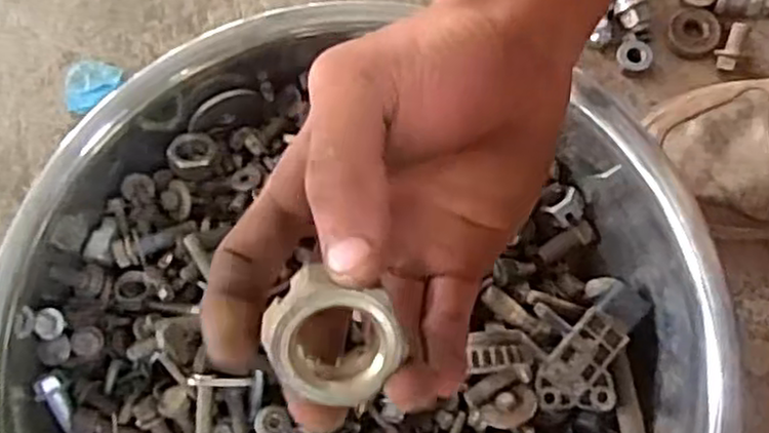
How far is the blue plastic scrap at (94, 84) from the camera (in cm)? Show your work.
Endpoints: (64, 81), (122, 81)
Real span ~ 4.2 cm
Apparent span = 122 - 64 = 58 px
Focal length ~ 730 px
Distance = focal length * real span / apparent span = 730 * 4.2 / 58 = 52.9 cm
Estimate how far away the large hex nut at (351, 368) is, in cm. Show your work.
Endpoints: (260, 342), (407, 343)
Real span ~ 4.1 cm
Apparent span = sqrt((407 - 260)**2 + (343 - 342)**2) = 147 px
Distance = focal length * real span / apparent span = 730 * 4.1 / 147 = 20.4 cm
